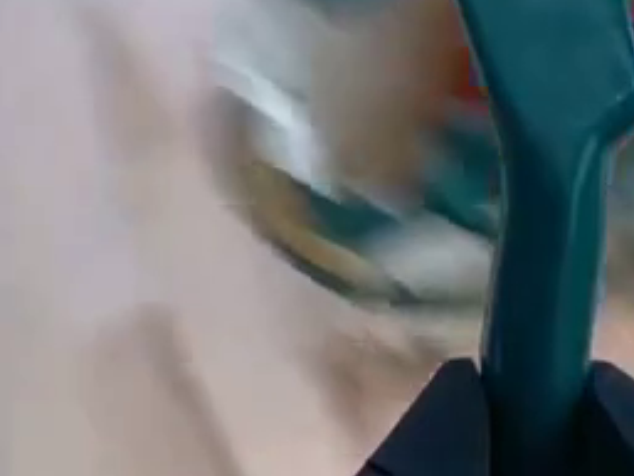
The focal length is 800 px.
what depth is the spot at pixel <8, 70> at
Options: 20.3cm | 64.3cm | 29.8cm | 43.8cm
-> 43.8cm
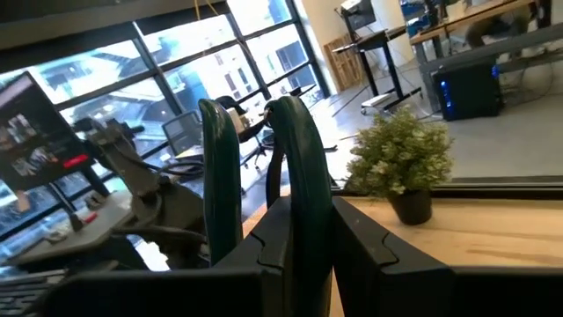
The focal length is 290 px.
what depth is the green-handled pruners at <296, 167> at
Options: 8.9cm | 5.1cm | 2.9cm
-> 8.9cm
